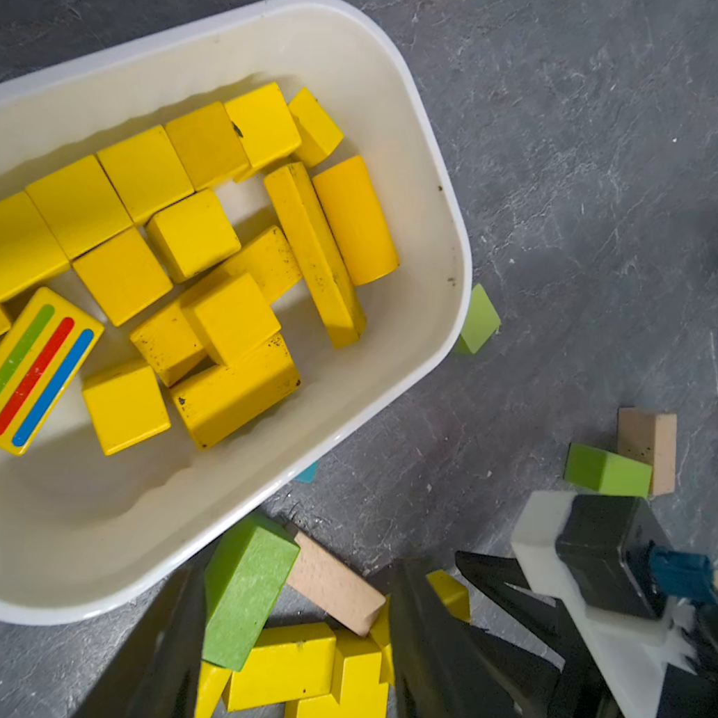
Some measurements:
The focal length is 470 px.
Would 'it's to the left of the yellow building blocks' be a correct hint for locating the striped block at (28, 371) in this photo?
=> Yes
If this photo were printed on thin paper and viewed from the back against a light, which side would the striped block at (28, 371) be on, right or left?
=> Right
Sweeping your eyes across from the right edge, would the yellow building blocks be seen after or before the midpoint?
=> After
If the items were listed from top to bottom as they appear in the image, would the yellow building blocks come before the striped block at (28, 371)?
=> Yes
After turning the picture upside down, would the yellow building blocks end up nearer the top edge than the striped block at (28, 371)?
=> No
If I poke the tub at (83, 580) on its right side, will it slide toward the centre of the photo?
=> No
